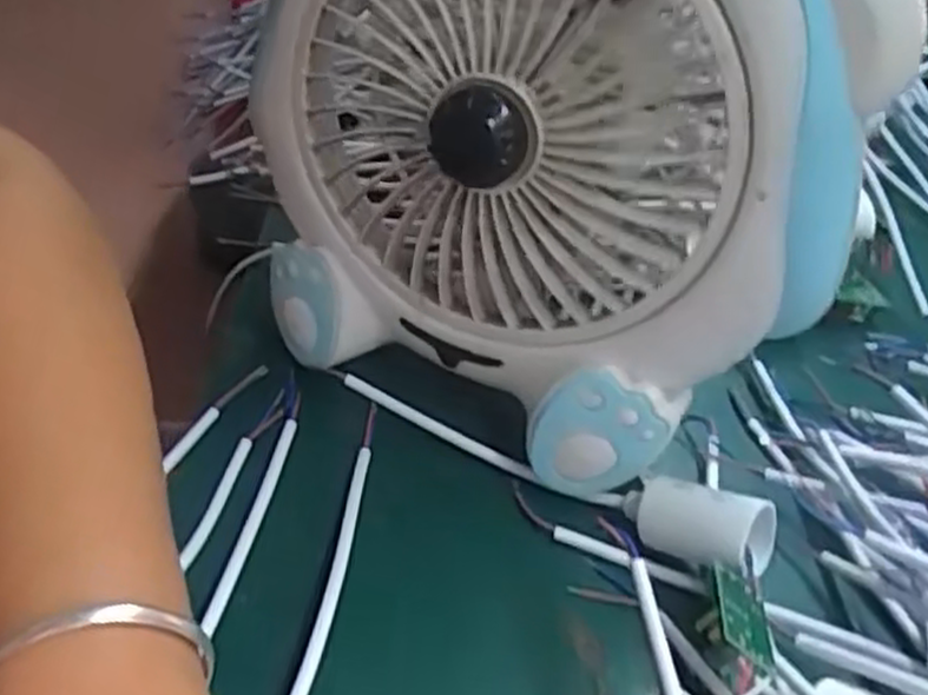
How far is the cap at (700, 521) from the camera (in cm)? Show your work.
Endpoints: (624, 507), (775, 543)
Real size ≈ 5.9 cm
Size in the image = √((775 − 624)² + (543 − 507)²) = 155 px
Focal length ≈ 910 px
Depth = focal length × real size ÷ size in the image = 910 × 5.9 ÷ 155 = 34.6 cm
